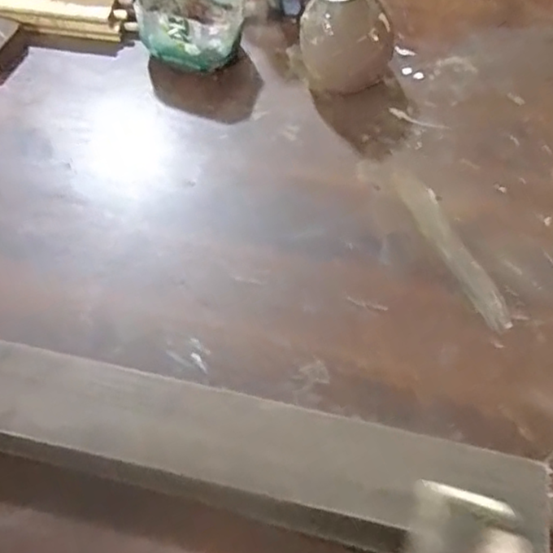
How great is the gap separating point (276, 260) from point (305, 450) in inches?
6.80

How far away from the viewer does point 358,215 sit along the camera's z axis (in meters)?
0.57

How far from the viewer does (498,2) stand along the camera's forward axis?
2.278 ft

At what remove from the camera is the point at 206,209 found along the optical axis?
1.884 feet

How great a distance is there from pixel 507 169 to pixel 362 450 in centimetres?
31.6

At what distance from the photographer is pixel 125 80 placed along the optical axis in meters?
0.64

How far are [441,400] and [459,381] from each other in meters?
0.02

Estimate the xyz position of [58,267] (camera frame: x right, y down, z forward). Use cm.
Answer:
(-18.3, -0.9, 52.9)

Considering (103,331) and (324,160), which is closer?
(103,331)

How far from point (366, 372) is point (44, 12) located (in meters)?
0.49

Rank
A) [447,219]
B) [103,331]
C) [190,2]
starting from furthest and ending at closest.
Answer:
1. [190,2]
2. [447,219]
3. [103,331]

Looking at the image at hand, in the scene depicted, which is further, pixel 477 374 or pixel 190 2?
pixel 190 2

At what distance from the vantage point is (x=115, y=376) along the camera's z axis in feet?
1.48

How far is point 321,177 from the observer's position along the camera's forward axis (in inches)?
23.20

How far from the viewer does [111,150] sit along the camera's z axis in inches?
23.34

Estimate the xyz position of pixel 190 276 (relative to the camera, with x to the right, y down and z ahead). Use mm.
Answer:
(-73, -1, 535)

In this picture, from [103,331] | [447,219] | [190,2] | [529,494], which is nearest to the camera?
[529,494]

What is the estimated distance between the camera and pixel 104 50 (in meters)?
0.65

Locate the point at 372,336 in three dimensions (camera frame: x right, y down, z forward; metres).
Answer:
(0.076, 0.047, 0.513)

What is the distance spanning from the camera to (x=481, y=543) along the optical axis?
1.229 feet

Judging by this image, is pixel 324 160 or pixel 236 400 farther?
pixel 324 160

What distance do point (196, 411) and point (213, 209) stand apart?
20.4 centimetres

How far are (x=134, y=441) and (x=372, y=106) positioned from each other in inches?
15.38
